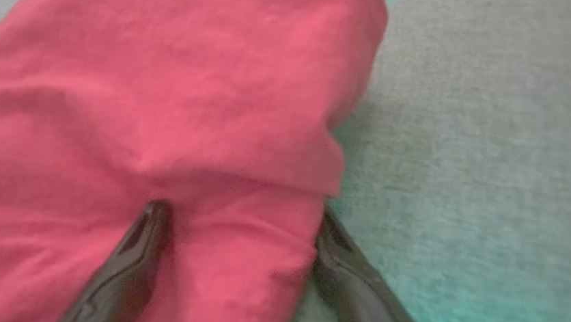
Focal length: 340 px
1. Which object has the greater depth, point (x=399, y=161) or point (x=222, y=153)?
point (x=399, y=161)
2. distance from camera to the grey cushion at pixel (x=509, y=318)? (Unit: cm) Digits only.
7.8
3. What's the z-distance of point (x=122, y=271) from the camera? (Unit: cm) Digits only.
7.1
